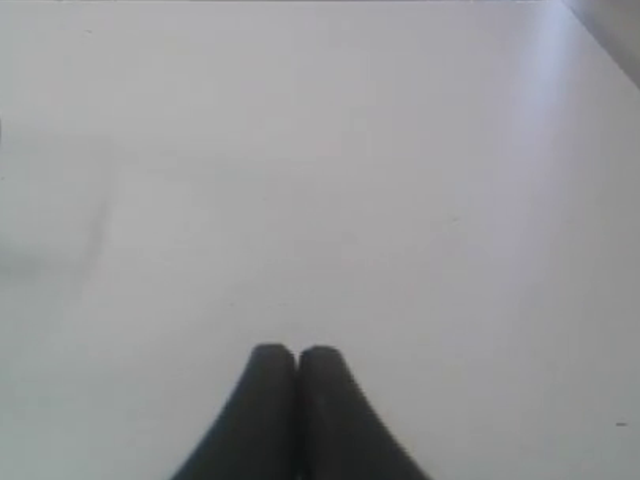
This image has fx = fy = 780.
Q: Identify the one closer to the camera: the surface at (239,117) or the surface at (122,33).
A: surface at (239,117)
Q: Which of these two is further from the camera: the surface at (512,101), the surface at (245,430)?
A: surface at (512,101)
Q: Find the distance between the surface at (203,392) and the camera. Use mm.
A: 330
